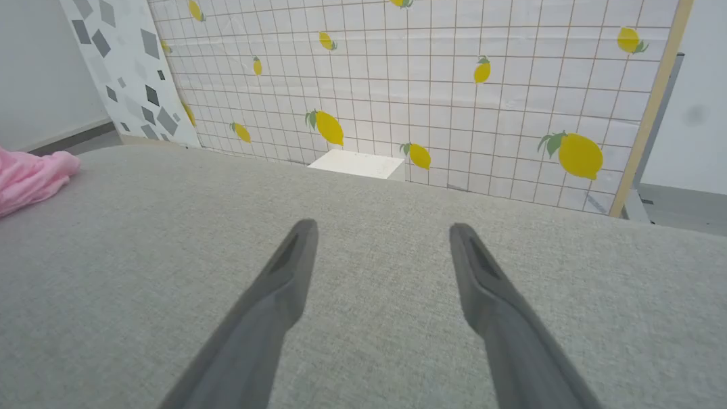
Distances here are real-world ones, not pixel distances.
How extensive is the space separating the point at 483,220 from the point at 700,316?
0.389 ft

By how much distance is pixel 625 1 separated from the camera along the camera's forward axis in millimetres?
491

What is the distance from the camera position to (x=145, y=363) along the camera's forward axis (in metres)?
0.15

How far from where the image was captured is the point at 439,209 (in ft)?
0.81

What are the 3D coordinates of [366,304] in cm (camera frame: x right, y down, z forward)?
(0.2, 5.0, 16.8)

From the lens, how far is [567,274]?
0.582ft

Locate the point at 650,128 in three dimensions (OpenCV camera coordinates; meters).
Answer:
(0.503, -0.133, 0.559)

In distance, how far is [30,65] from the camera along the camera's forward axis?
141.7 centimetres

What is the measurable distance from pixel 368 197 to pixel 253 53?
793 millimetres

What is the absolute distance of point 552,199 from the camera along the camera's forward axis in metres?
0.70

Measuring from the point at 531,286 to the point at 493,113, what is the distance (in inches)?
22.99

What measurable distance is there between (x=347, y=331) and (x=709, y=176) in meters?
0.93

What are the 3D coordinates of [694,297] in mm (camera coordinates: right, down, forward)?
(163, 46, 156)

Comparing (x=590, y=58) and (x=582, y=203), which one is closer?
(x=590, y=58)

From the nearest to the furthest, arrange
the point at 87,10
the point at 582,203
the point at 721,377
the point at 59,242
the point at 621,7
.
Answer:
the point at 721,377
the point at 59,242
the point at 621,7
the point at 582,203
the point at 87,10

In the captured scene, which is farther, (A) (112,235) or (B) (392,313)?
(A) (112,235)

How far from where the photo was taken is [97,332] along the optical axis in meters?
0.17

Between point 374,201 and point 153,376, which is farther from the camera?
point 374,201

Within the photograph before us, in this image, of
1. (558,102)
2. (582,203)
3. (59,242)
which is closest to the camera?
(59,242)

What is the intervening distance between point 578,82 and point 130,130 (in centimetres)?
158.6

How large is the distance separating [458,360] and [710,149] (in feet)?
2.89

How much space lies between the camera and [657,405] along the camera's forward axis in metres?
0.12

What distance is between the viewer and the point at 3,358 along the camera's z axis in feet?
0.53
